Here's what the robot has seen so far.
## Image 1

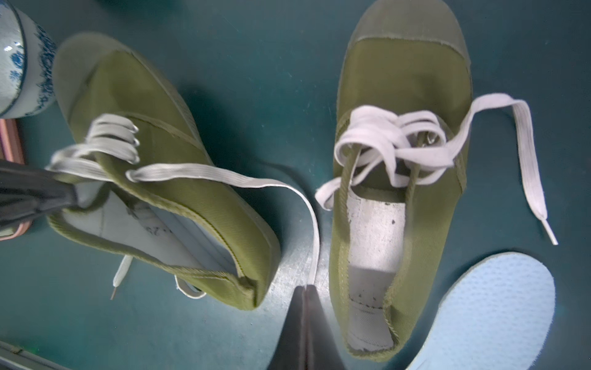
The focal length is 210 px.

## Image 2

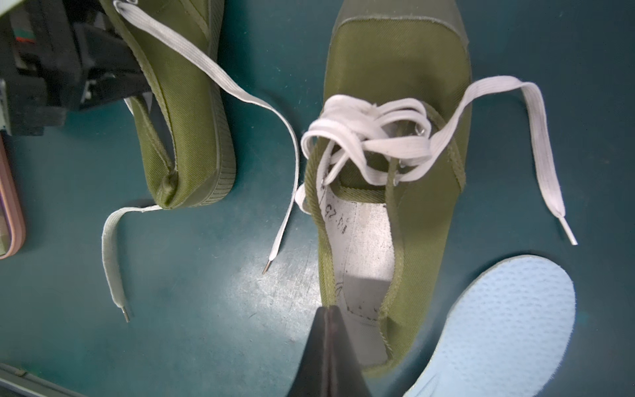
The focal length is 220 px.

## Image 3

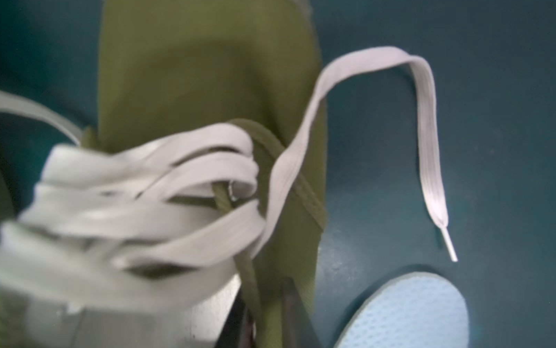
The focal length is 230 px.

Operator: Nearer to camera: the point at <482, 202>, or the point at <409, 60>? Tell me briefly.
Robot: It's the point at <409, 60>.
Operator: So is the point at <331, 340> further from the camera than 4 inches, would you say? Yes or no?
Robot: Yes.
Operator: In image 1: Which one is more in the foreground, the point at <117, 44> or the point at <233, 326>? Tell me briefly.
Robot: Pretty sure it's the point at <117, 44>.
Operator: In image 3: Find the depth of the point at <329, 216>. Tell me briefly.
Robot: Somewhere near 6.1 inches.
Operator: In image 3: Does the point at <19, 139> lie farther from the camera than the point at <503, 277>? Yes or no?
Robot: No.
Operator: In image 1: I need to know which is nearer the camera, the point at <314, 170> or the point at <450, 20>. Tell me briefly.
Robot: Pretty sure it's the point at <450, 20>.
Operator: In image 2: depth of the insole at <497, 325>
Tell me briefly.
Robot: That's 7.2 inches.
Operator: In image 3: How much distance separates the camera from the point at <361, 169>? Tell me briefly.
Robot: Close to 5.9 inches.
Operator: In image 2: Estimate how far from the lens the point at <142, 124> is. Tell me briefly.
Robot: Looks like 7.0 inches.
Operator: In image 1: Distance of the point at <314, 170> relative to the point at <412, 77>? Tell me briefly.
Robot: Just about 4.3 inches.
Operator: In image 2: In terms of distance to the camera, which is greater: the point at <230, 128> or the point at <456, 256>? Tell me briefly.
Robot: The point at <230, 128>, I'd say.
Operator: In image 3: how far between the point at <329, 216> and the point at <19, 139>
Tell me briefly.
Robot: My estimate is 8.2 inches.
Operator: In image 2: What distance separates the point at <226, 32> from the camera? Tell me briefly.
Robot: 8.7 inches.
